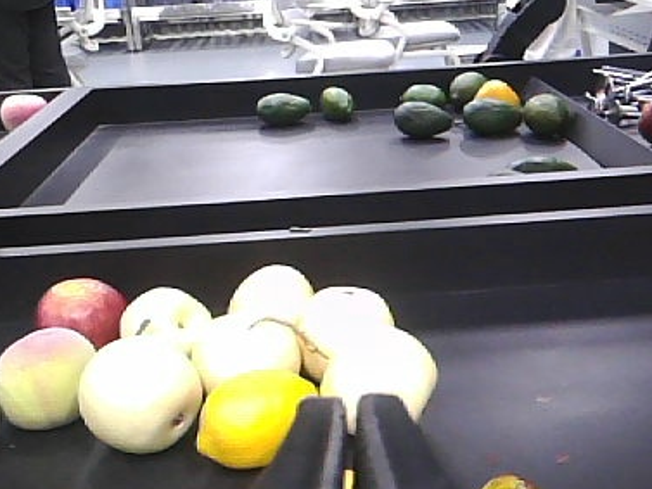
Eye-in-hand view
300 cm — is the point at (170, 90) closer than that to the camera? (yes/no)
yes
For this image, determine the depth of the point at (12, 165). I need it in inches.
45.1 in
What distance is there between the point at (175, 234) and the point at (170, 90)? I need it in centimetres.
72.7 cm
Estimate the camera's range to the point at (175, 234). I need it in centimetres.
93.2 cm
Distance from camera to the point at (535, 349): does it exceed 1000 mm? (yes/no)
no
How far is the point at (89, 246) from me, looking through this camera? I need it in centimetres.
84.1 cm
